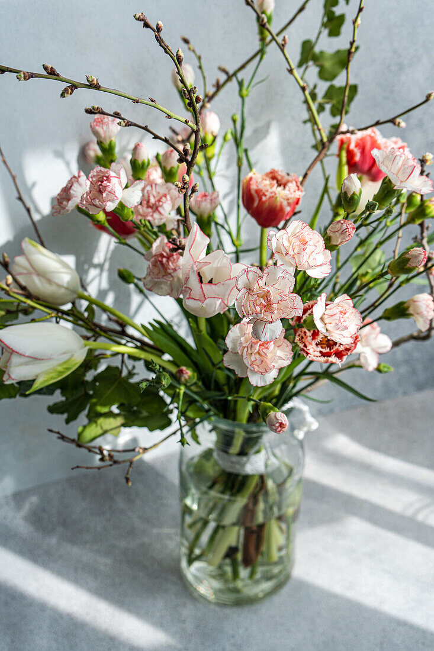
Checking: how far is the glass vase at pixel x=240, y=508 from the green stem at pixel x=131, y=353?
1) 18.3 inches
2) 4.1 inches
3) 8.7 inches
3
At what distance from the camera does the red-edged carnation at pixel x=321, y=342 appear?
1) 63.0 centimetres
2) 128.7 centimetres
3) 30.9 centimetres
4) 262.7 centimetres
1
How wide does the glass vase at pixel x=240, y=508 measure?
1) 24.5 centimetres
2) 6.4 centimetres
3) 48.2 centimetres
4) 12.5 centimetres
4
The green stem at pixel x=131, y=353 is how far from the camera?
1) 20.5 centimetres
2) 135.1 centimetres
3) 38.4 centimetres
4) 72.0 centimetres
4
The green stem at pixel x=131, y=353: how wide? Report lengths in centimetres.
0.9 centimetres
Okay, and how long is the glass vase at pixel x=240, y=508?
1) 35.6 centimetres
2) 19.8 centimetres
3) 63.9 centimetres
2
